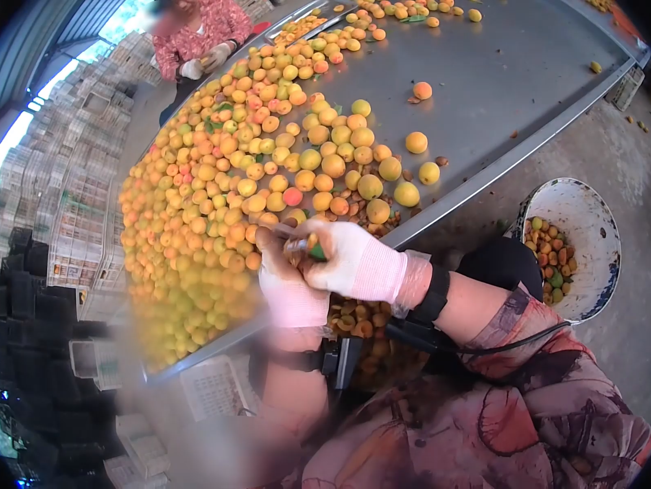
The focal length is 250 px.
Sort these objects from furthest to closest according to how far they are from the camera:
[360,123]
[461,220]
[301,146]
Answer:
[461,220]
[301,146]
[360,123]

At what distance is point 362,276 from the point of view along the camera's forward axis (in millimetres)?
247

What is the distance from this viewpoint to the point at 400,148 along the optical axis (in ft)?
1.53

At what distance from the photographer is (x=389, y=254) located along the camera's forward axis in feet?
0.84

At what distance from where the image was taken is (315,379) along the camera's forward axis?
27.1 cm

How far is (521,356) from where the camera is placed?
0.18 meters

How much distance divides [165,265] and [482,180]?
2.602 ft

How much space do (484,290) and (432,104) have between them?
0.41m

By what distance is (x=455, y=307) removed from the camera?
8.98 inches

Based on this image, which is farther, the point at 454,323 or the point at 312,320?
the point at 312,320

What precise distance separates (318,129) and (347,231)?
353mm

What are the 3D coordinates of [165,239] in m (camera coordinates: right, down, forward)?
(-0.467, -0.018, 0.625)

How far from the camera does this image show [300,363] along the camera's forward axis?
0.26 meters

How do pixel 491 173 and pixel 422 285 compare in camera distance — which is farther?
pixel 491 173

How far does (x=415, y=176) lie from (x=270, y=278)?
32.3 centimetres

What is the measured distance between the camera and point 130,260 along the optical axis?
2.265 ft

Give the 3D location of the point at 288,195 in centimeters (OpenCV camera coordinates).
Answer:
(-7.6, -10.1, 50.8)

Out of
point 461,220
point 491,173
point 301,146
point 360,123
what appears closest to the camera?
point 491,173

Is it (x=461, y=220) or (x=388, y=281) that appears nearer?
(x=388, y=281)

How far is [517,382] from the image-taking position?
18.3 centimetres

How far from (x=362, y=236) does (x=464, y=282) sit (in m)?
0.12

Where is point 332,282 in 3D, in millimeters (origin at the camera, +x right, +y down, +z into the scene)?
(7, 38, 256)

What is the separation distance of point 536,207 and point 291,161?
61.9cm
